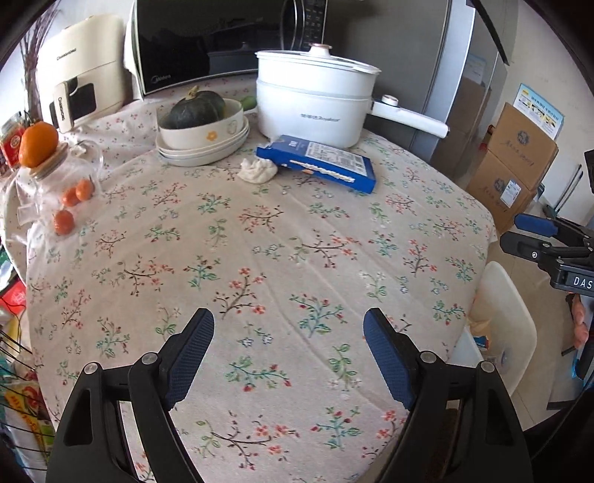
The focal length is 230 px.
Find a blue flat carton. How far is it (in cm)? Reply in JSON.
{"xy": [322, 162], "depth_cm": 29.9}
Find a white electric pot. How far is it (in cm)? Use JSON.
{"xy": [314, 104], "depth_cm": 30.9}
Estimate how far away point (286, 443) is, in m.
0.14
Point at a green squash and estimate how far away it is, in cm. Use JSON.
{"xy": [202, 123], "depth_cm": 30.2}
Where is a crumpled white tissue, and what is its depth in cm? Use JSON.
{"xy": [257, 171], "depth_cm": 30.3}
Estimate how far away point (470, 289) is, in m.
0.23
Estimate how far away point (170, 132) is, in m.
0.28
